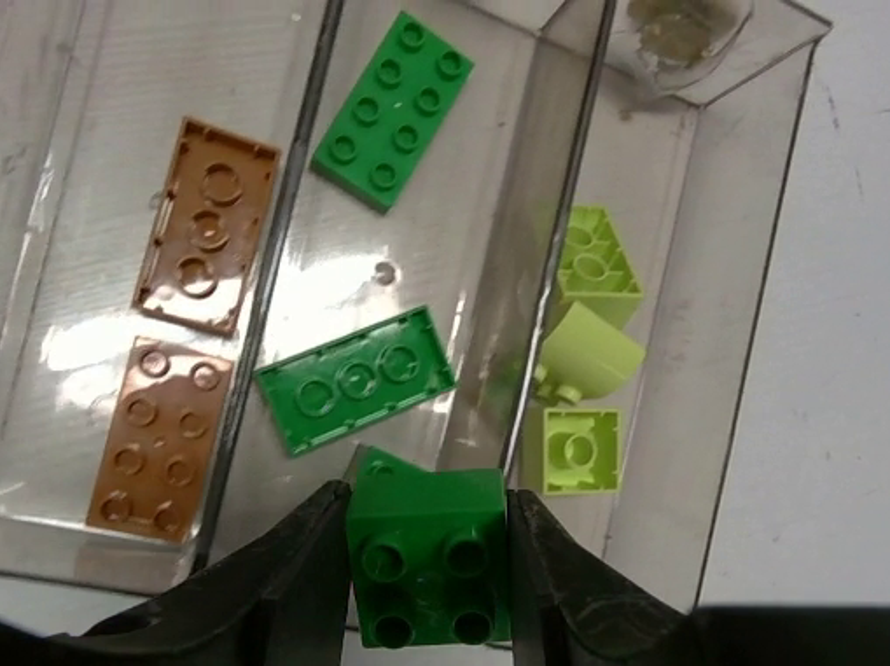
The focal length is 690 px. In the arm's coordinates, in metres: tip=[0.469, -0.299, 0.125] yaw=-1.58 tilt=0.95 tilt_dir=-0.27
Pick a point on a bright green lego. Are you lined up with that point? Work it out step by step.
Bright green lego: pixel (389, 121)
Where the gripper would land if lowered vertically: (431, 503)
Error right in the image ~ 0.012 m (as if seen from straight overhead; perspective puts the point's pixel left of the landing spot)
Error up in the image ~ 0.125 m
Image right, in the arm's axes = (cos(yaw), sin(yaw)) = (cos(-1.58), sin(-1.58)) = (-0.009, -1.000)
Image up, in the arm's axes = (-sin(yaw), cos(yaw)) = (1.000, -0.009)
Move = error right * image right + error up * image up = 0.012 * (-0.009, -1.000) + 0.125 * (1.000, -0.009) = (0.125, -0.013) m
Goal = tip + move = (0.469, -0.299) + (0.125, -0.013) = (0.594, -0.312) m
Distance to move = sqrt(0.125**2 + (-0.013)**2) = 0.126 m
Lined up (within 0.02 m)? 0.126 >= 0.02, so no
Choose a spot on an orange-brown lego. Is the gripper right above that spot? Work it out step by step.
Orange-brown lego: pixel (198, 261)
Where the gripper would land if lowered vertically: (431, 503)
Error right in the image ~ -0.051 m
Error up in the image ~ 0.073 m
Image right, in the arm's axes = (cos(yaw), sin(yaw)) = (cos(-1.58), sin(-1.58)) = (-0.009, -1.000)
Image up, in the arm's axes = (-sin(yaw), cos(yaw)) = (1.000, -0.009)
Move = error right * image right + error up * image up = -0.051 * (-0.009, -1.000) + 0.073 * (1.000, -0.009) = (0.073, 0.050) m
Goal = tip + move = (0.469, -0.299) + (0.073, 0.050) = (0.542, -0.249) m
Distance to move = sqrt(0.073**2 + 0.050**2) = 0.088 m
Lined up (within 0.02 m)? 0.088 >= 0.02, so no
